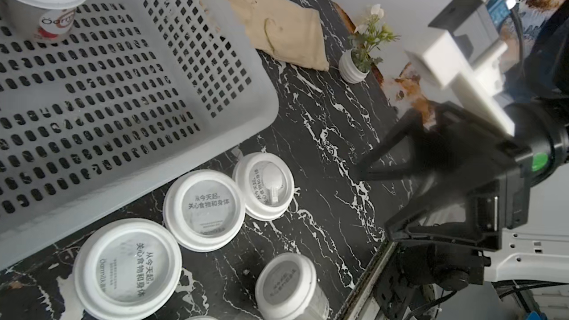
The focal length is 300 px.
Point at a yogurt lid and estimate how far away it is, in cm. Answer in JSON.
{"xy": [126, 271], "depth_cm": 22.8}
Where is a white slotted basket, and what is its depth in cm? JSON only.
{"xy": [46, 132], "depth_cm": 27.3}
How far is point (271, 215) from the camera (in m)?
0.323
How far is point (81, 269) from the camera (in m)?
0.206
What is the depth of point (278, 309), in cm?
31.3
